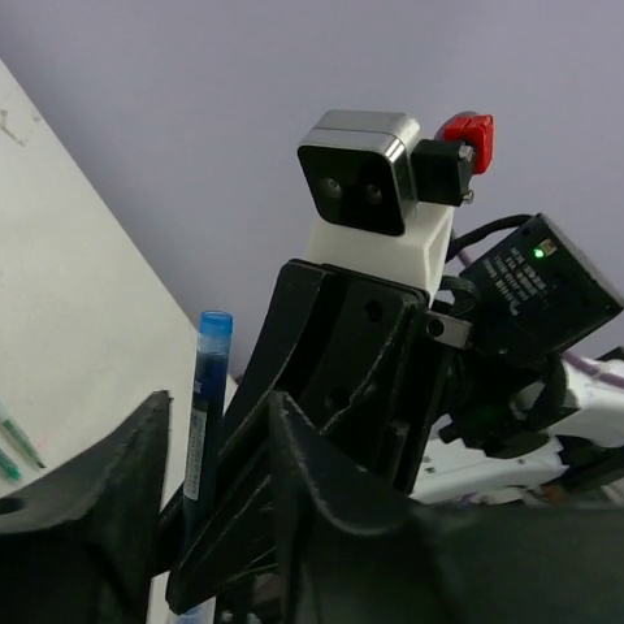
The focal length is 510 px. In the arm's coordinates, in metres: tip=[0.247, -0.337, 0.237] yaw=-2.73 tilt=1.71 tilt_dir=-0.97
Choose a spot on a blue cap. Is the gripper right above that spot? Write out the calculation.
Blue cap: pixel (216, 324)
Going straight down, the gripper lands at: (215, 406)
Gap right in the picture ≈ -0.018 m
Gap up in the picture ≈ 0.008 m
Picture right, in the arm's axes = (cos(yaw), sin(yaw)) = (cos(-2.73), sin(-2.73)) = (-0.916, -0.400)
Picture up, in the arm's axes = (-sin(yaw), cos(yaw)) = (0.400, -0.916)
Move = gap right * picture right + gap up * picture up = -0.018 * (-0.916, -0.400) + 0.008 * (0.400, -0.916) = (0.020, 0.000) m
Goal = tip + move = (0.247, -0.337) + (0.020, 0.000) = (0.267, -0.337) m
Length of the move = sqrt(0.020^2 + 0.000^2) = 0.02000 m
Lined up (within 0.02 m)? 0.02000 >= 0.02, so no
